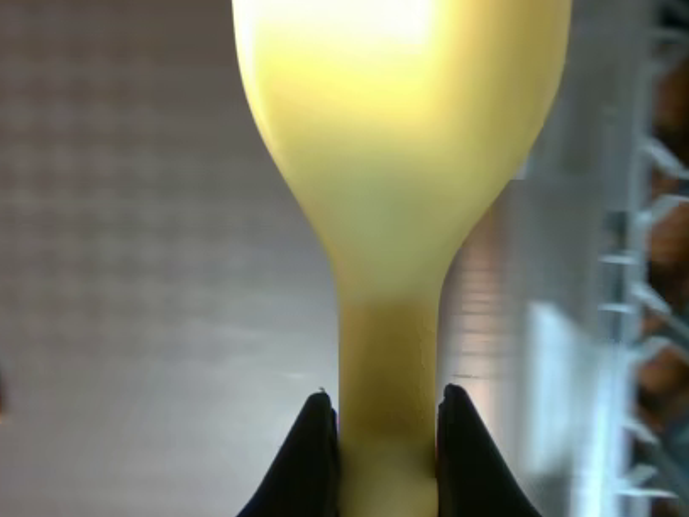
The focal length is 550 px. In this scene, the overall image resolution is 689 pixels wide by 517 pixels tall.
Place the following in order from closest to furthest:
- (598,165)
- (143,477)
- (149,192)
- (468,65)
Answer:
(468,65), (598,165), (149,192), (143,477)

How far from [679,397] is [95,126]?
260 millimetres

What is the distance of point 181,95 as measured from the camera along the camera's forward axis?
21.7cm

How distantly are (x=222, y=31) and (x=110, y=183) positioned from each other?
76mm

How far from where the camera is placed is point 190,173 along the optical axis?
22.3 cm

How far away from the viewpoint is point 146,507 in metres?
0.257

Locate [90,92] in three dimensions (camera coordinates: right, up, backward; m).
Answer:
(-0.101, 0.066, -0.221)

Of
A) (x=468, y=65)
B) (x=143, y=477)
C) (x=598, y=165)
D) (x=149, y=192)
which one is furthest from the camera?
(x=143, y=477)

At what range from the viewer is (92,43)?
21.7cm

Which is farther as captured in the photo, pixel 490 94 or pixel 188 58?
pixel 188 58

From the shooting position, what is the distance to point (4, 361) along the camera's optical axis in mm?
250

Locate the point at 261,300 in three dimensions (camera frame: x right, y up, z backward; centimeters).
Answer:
(-3.4, -1.7, -23.0)

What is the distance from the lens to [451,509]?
0.202 ft

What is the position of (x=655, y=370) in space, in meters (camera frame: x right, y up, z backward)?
(0.126, -0.045, -0.216)

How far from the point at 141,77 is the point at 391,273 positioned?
0.575 ft

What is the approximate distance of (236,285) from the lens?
230mm

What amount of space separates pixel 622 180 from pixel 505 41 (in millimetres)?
132

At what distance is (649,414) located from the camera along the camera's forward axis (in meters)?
0.219

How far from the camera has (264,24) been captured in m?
0.084

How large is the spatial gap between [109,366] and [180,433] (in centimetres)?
4.2

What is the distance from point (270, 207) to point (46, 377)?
127 mm

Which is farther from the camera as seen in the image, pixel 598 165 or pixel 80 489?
pixel 80 489

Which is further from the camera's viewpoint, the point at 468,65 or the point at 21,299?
the point at 21,299
